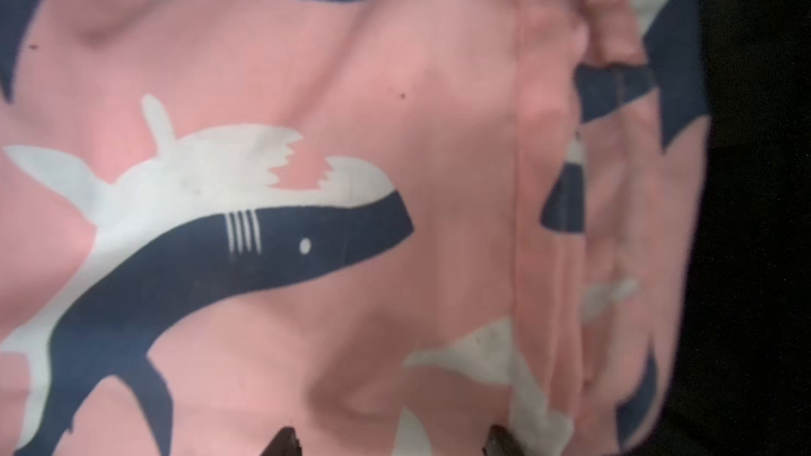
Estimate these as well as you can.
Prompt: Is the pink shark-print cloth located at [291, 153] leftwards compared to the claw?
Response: yes

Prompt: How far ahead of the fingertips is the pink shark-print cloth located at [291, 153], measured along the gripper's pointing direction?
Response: ~2.9 cm

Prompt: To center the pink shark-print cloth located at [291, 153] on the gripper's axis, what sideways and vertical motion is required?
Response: 2.2 cm to the left, 6.4 cm up

